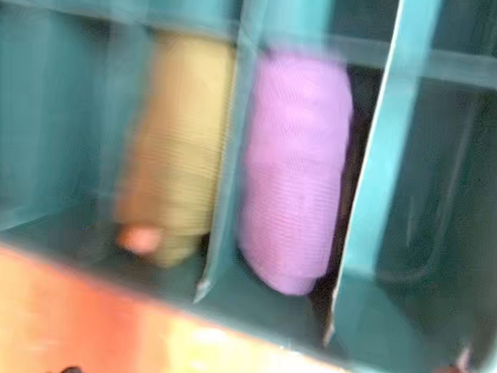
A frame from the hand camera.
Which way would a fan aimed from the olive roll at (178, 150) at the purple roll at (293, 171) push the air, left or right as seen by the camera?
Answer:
right
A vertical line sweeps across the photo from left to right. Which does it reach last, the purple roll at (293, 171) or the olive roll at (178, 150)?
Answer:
the purple roll
